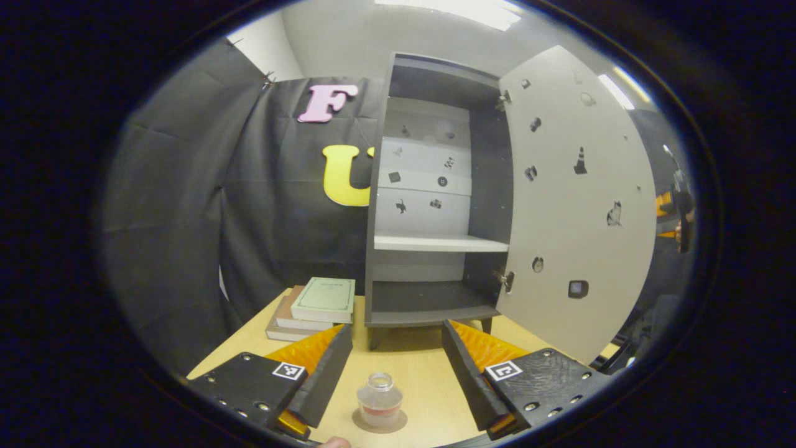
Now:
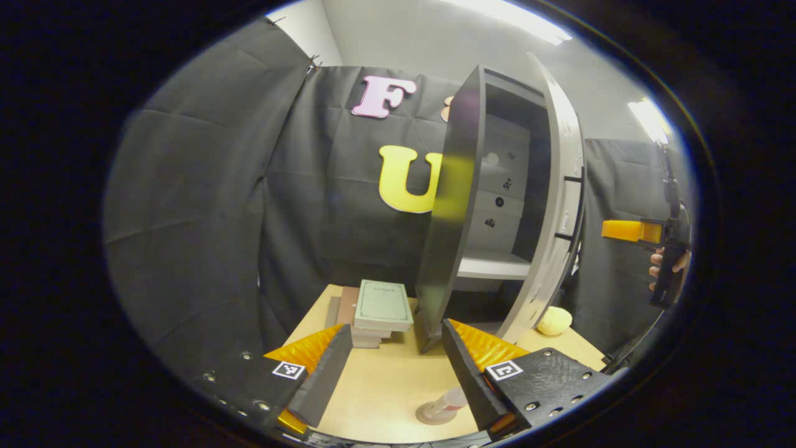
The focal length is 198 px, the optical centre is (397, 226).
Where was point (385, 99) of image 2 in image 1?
[329, 104]
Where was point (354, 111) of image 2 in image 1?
[300, 118]
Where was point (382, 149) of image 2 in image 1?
[325, 149]
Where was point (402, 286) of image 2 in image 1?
[352, 281]
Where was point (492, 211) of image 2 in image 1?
[436, 191]
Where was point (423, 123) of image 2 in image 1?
[365, 121]
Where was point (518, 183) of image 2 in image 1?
[461, 161]
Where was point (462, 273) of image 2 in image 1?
[381, 246]
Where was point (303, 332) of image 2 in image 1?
[251, 327]
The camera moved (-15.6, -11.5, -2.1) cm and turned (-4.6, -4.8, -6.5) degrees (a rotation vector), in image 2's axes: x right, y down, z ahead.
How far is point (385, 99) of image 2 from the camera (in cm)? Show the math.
Same point in image 1: (329, 104)
Lens distortion: too large to triangulate
Depth by eye ≈ 84.7 cm
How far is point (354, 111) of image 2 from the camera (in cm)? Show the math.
Same point in image 1: (300, 118)
Lens distortion: too large to triangulate
Depth by eye ≈ 82.6 cm
